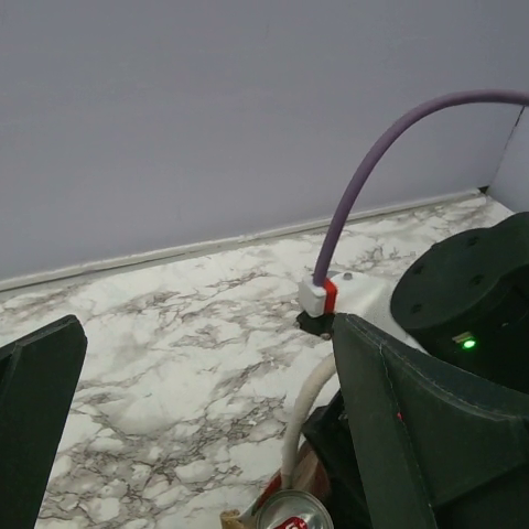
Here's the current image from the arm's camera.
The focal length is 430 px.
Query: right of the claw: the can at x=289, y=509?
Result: Yes.
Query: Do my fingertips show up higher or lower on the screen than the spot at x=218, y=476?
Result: Higher.
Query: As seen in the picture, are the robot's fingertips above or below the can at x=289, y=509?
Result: Above.
